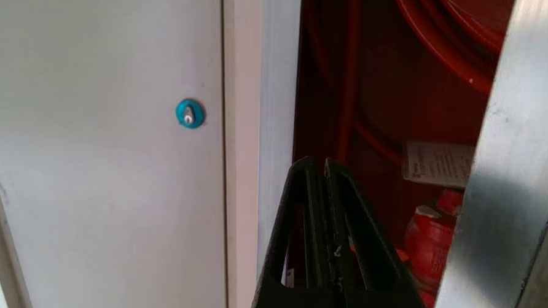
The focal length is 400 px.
Q: Range to the inspection card seen at 437,165? Use centimetres.
A: 46.0 centimeters
Q: Depth estimate for the surface at 158,269, please. Use centimetres.
A: 83.7 centimeters
Q: Does the surface at 23,85 appear closer to the camera than the red hose reel seen at 444,14 in this picture? (yes/no)
A: No
Q: Work out whether the surface at 47,148 or the surface at 437,256 is the more distant one.
A: The surface at 47,148
Q: At what distance from the camera does the surface at 246,100 appear? Use centimetres.
A: 63.3 centimeters
Q: Distance between the surface at 437,256 and the red hose reel seen at 444,14 please
Use centimetres.
A: 28.5 centimeters
Q: the surface at 87,97 or the surface at 4,195 nearer to camera
A: The surface at 87,97
